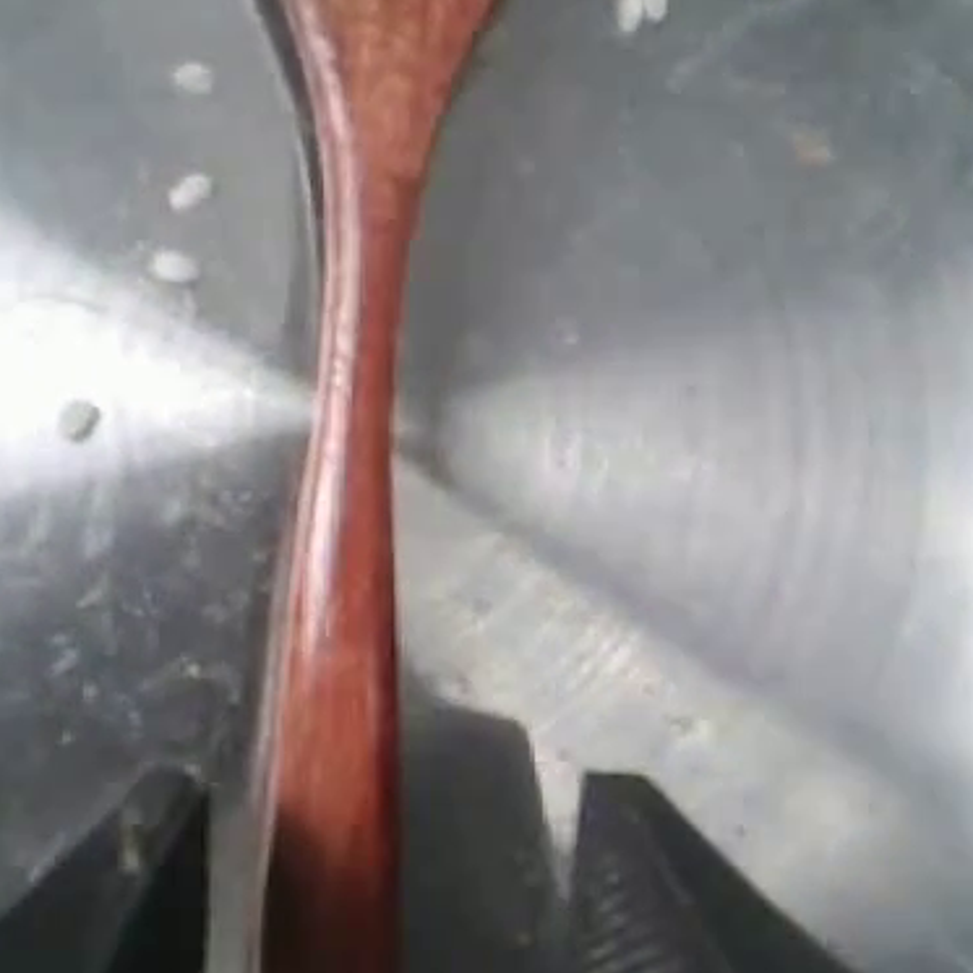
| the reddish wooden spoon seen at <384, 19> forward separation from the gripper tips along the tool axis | 4.2cm |
